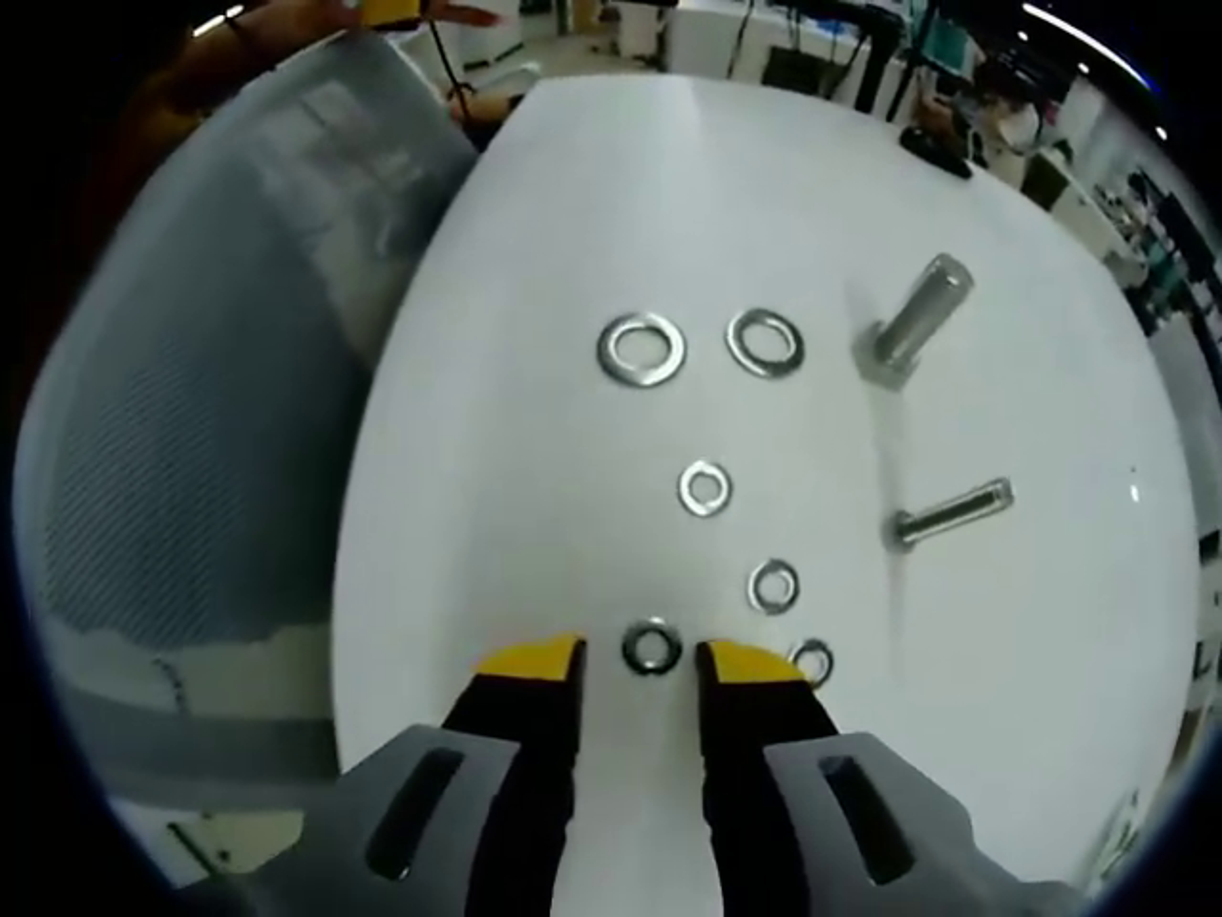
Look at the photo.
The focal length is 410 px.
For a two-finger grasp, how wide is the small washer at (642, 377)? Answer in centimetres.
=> 3.5 centimetres.
